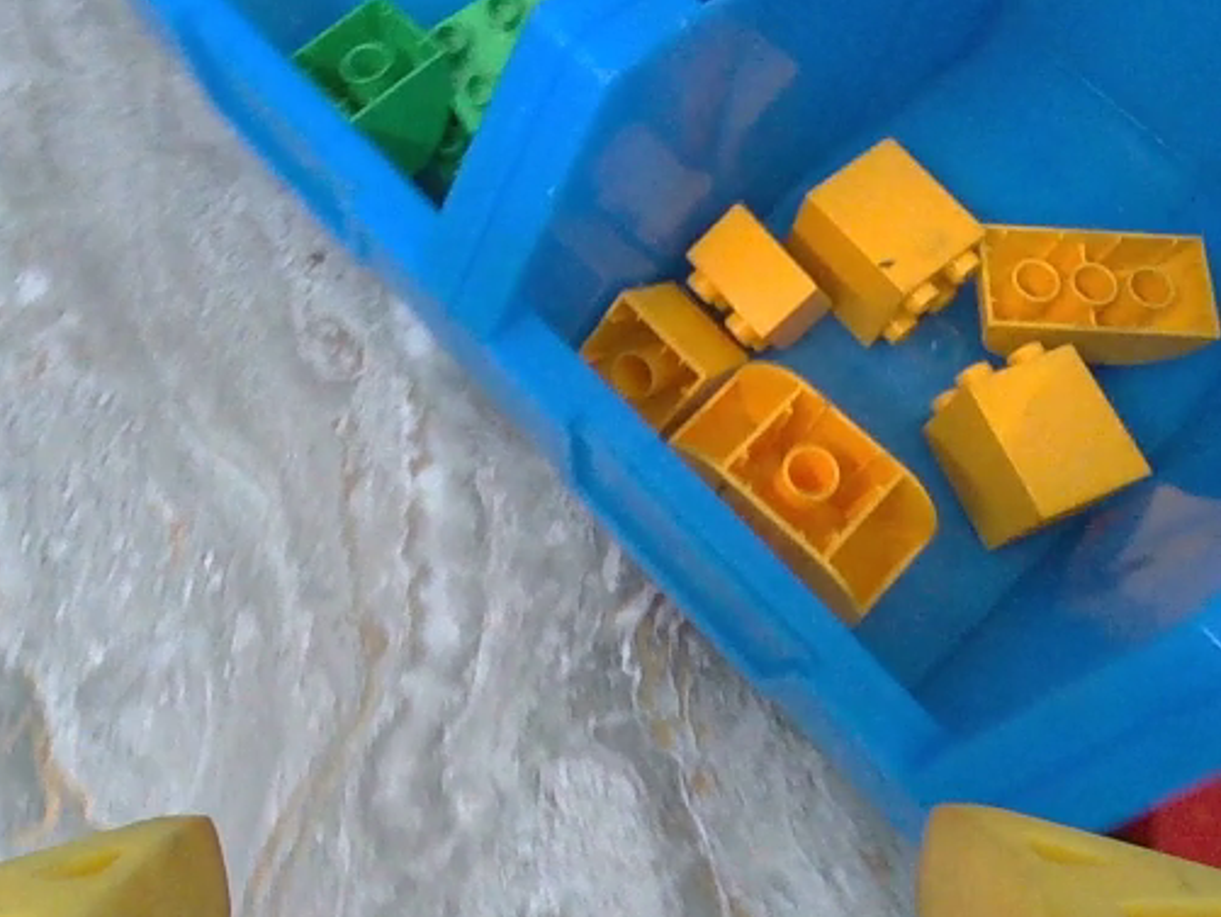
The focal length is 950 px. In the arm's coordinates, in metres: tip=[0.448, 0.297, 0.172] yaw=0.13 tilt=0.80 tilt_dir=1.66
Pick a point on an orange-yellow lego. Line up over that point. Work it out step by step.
Orange-yellow lego: at (833, 502)
Where the gripper would land: (548, 853)
Gap right in the picture: about 0.068 m
Gap up in the picture: about 0.076 m
Picture right, in the arm's axes = (cos(yaw), sin(yaw)) = (cos(0.13), sin(0.13)) = (0.992, 0.130)
Picture up, in the arm's axes = (-sin(yaw), cos(yaw)) = (-0.130, 0.992)
Move = gap right * picture right + gap up * picture up = 0.068 * (0.992, 0.130) + 0.076 * (-0.130, 0.992) = (0.058, 0.084) m
Goal = tip + move = (0.448, 0.297) + (0.058, 0.084) = (0.506, 0.381) m
Distance to move = sqrt(0.058^2 + 0.084^2) = 0.102 m
Lined up before the move (within 0.02 m)? 0.102 >= 0.02, so no
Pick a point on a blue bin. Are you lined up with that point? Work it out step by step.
Blue bin: at (1086, 69)
Where the gripper would land: (548, 853)
Gap right in the picture: about 0.167 m
Gap up in the picture: about 0.219 m
Picture right, in the arm's axes = (cos(yaw), sin(yaw)) = (cos(0.13), sin(0.13)) = (0.992, 0.130)
Picture up, in the arm's axes = (-sin(yaw), cos(yaw)) = (-0.130, 0.992)
Move = gap right * picture right + gap up * picture up = 0.167 * (0.992, 0.130) + 0.219 * (-0.130, 0.992) = (0.137, 0.239) m
Goal = tip + move = (0.448, 0.297) + (0.137, 0.239) = (0.585, 0.536) m
Distance to move = sqrt(0.137^2 + 0.239^2) = 0.275 m
Lined up (within 0.02 m)? 0.275 >= 0.02, so no
